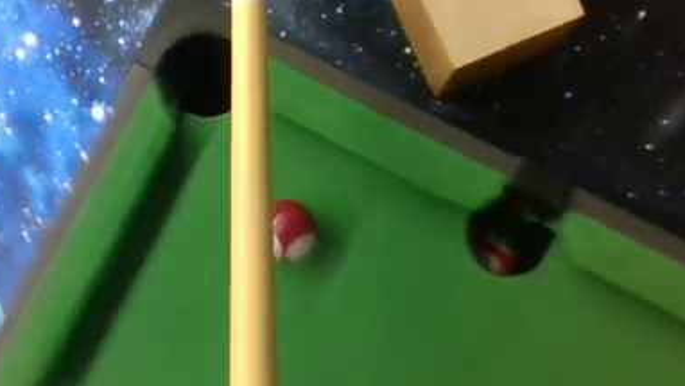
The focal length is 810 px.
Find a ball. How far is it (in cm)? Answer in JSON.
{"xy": [294, 236], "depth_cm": 31.9}
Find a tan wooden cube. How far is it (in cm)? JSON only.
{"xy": [486, 2], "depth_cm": 33.8}
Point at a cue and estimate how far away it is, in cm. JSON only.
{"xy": [251, 230], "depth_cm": 18.1}
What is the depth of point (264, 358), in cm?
16.7
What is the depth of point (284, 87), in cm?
33.2
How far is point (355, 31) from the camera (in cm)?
39.9
